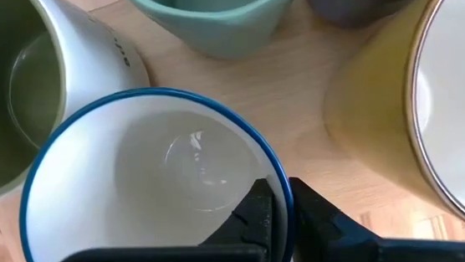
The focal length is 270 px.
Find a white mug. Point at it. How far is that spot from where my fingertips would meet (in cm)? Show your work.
Where the fingertips would meet: pixel (278, 191), depth ≈ 10.9 cm
White mug: pixel (151, 161), depth ≈ 12.9 cm
Forward = object depth - fingertip depth = 12.9 - 10.9 = 2.0 cm
Right of the fingertips ≈ -5.9 cm
Down from the fingertips ≈ -1.1 cm
Distance = √(forward² + right² + down²) = √(2.0² + (-5.9)² + (-1.1)²) = 6.3 cm
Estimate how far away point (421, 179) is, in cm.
8.0
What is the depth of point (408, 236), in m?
0.247
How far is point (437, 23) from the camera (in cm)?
7.9
